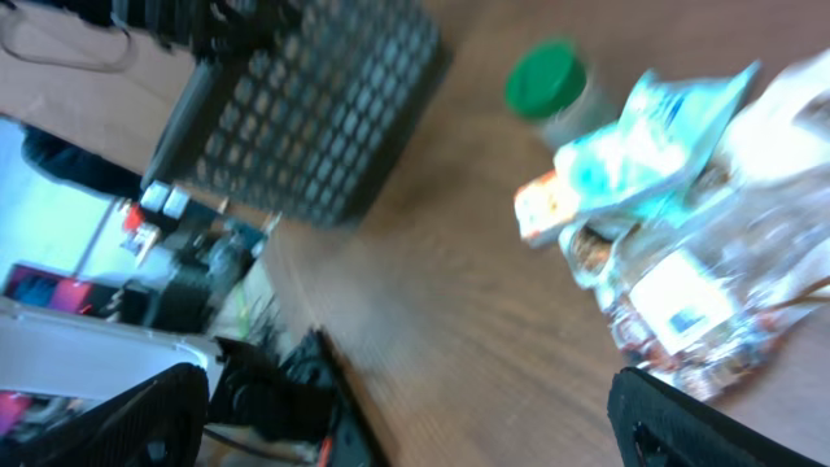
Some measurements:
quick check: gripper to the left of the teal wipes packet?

Yes

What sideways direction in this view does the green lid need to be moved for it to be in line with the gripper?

Left

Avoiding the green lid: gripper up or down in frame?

Down

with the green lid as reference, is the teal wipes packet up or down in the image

Down

